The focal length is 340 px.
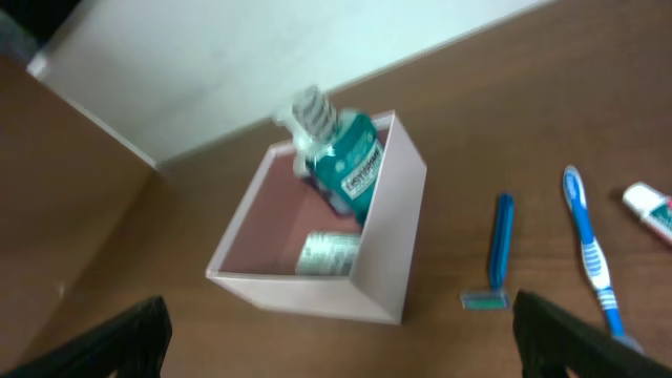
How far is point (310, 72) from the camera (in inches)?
26.96

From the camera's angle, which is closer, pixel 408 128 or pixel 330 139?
pixel 330 139

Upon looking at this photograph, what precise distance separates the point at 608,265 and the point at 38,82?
121.0 centimetres

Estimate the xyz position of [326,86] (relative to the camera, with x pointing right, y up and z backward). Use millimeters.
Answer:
(-14, 209, -705)

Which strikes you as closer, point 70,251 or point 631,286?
point 631,286

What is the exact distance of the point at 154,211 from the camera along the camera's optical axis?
2.730 feet

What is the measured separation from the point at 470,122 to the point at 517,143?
7.2cm

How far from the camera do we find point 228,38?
66.1 cm

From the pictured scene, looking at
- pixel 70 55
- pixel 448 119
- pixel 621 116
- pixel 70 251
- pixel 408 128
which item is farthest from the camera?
pixel 70 251

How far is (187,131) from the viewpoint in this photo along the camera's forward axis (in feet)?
3.00

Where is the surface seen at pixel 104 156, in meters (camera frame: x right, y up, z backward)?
(-0.662, 0.089, -0.979)

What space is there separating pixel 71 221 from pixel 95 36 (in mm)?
472

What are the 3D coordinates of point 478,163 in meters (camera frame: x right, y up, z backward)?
(0.161, 0.027, -0.376)

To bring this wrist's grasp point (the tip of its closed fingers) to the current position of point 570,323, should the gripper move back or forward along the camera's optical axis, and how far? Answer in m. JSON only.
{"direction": "back", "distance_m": 0.021}

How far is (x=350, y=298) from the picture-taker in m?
0.29

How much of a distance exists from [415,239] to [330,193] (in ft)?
0.34

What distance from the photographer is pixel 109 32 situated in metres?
0.71

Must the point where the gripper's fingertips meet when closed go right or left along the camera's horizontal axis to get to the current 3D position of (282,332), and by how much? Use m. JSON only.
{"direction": "left", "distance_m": 0.056}

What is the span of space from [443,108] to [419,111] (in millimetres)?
37

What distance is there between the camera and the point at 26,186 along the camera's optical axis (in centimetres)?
82.1

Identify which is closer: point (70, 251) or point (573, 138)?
point (573, 138)

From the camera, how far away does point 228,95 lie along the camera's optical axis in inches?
30.63

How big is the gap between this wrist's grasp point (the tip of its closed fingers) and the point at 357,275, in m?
0.17

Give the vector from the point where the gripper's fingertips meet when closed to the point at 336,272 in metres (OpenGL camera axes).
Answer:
(0.004, -0.054, -0.263)

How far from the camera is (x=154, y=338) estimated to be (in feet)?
0.28

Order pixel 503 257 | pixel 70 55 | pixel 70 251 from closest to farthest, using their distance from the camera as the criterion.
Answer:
pixel 503 257, pixel 70 55, pixel 70 251

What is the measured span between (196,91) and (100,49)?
22.2 cm
